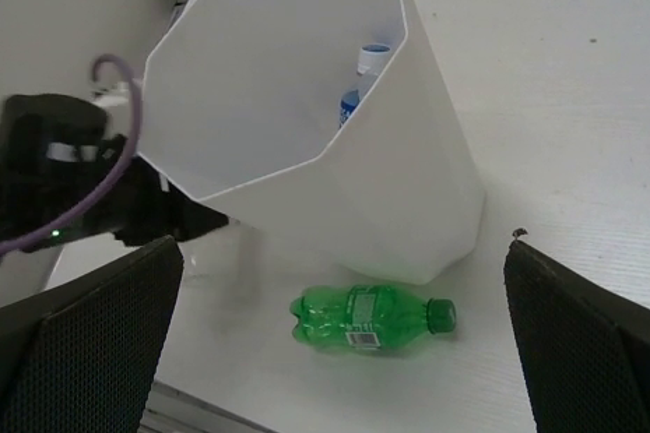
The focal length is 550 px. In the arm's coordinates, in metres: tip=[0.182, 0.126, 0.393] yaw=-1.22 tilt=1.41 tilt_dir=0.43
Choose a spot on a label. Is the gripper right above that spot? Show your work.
Label: at (361, 296)
Going straight down, the gripper lands at: (561, 412)
Gap right in the picture ≈ -0.155 m
Gap up in the picture ≈ 0.103 m
Picture right, in the arm's axes = (cos(yaw), sin(yaw)) = (cos(-1.22), sin(-1.22)) = (0.344, -0.939)
Picture up, in the arm's axes = (-sin(yaw), cos(yaw)) = (0.939, 0.344)
Move = gap right × picture right + gap up × picture up = -0.155 × (0.344, -0.939) + 0.103 × (0.939, 0.344) = (0.043, 0.181) m
Goal = tip + move = (0.182, 0.126) + (0.043, 0.181) = (0.225, 0.307) m
Distance to move = √(0.043² + 0.181²) = 0.186 m
Lined up (within 0.02 m)? 0.186 ≥ 0.02, so no
